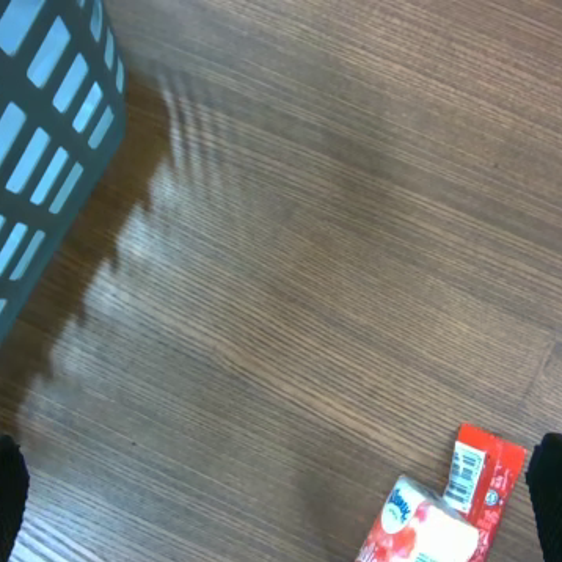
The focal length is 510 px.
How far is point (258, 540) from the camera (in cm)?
27.3
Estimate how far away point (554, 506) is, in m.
0.087
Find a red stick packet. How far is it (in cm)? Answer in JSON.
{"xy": [487, 465], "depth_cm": 27.0}
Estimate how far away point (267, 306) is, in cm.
28.6
